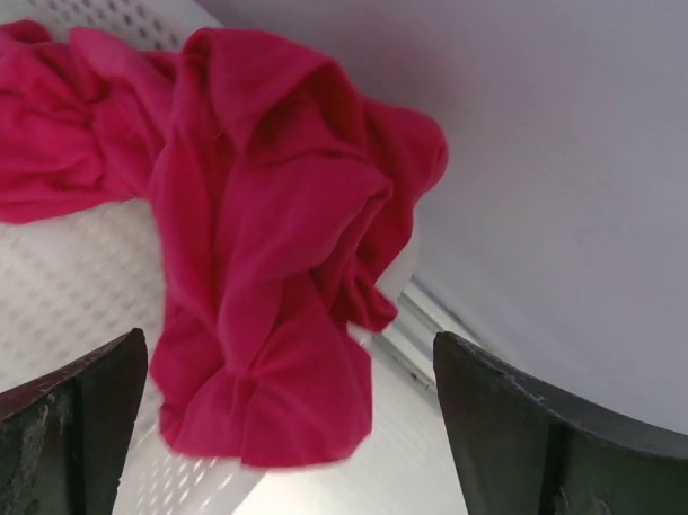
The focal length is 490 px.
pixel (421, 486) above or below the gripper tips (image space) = below
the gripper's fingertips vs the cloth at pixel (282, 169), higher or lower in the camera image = lower
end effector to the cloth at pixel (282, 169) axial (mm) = 50
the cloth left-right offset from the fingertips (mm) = left by 2
